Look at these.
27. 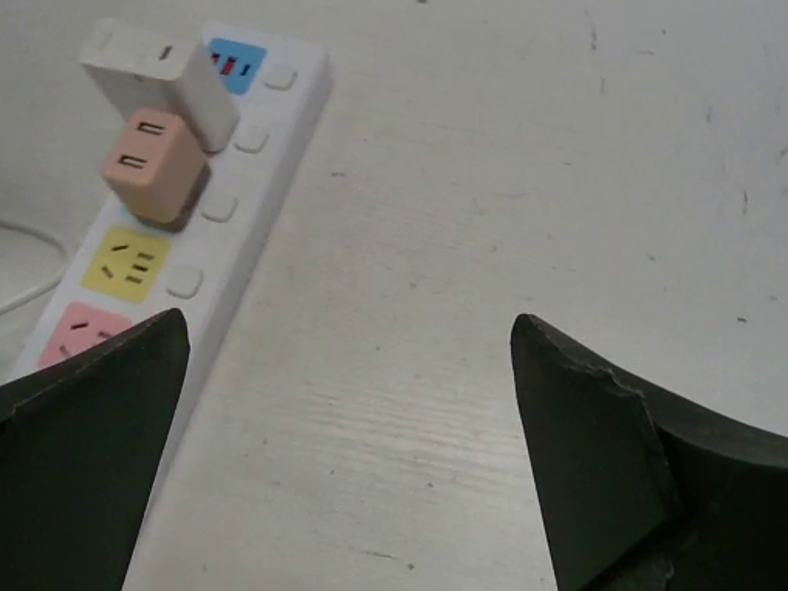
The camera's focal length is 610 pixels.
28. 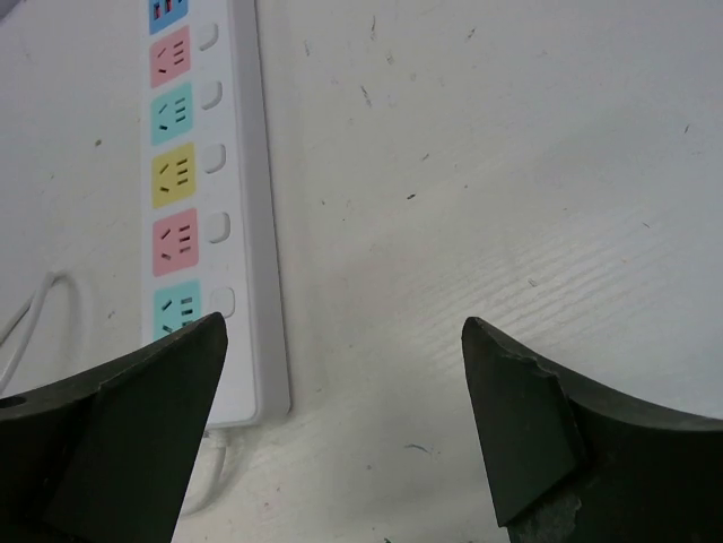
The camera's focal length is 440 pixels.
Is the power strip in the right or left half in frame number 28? Left
